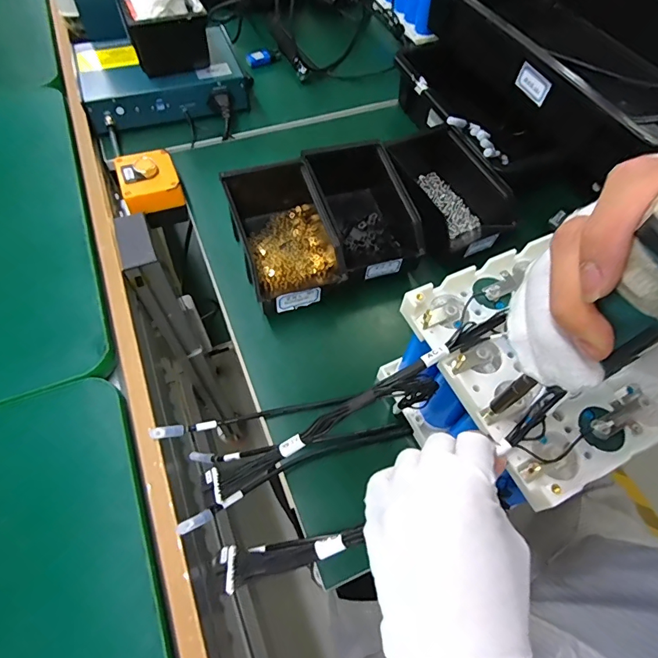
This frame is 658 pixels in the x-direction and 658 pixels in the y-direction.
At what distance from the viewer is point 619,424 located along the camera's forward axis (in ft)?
1.01

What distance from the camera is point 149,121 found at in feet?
2.13

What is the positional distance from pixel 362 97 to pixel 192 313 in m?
0.46

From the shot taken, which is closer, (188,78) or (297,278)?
(297,278)

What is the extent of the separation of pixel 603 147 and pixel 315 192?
0.35 metres

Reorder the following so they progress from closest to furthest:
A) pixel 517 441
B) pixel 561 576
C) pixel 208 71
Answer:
pixel 517 441, pixel 561 576, pixel 208 71

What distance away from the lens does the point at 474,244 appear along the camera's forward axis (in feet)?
1.76

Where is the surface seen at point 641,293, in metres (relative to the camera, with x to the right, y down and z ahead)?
(0.112, -0.013, 0.156)

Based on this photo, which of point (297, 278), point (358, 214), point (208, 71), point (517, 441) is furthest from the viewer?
point (208, 71)

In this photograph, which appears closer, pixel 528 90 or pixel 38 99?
pixel 528 90

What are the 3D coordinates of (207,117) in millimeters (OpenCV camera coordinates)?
(-185, -323, 664)

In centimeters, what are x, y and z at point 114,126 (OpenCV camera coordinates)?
(-31.0, -29.3, 63.1)

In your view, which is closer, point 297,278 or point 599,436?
point 599,436

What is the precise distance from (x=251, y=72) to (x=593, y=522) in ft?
2.76

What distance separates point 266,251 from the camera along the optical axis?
1.806 ft

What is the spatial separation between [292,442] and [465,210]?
16.31 inches

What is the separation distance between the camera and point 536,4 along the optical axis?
2.460ft

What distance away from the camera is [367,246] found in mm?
560

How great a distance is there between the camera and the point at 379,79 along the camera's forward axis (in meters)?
0.74

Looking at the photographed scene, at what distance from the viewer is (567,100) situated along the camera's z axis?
522 mm

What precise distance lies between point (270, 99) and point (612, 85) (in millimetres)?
512

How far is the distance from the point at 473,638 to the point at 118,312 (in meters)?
0.42

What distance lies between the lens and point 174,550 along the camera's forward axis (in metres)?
0.35
